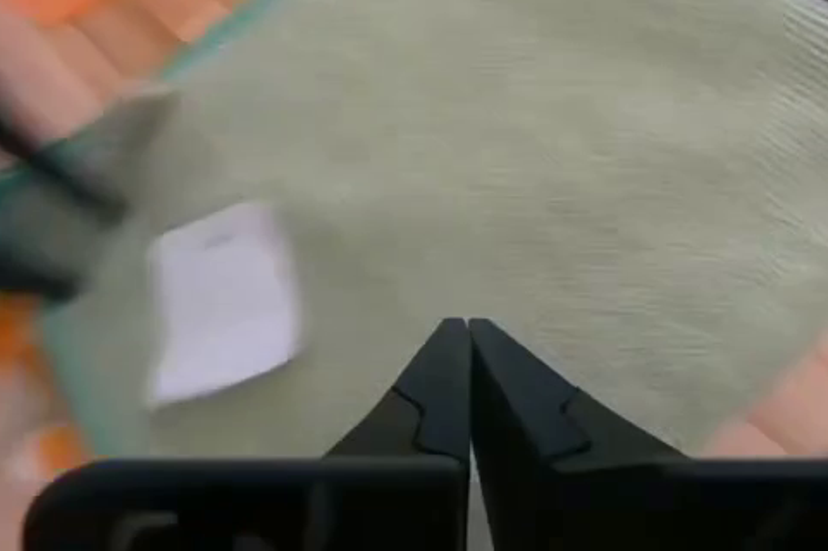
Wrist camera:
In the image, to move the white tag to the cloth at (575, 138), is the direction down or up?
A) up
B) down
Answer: A
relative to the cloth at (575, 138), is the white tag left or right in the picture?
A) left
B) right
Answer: A
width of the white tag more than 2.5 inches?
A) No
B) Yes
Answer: A
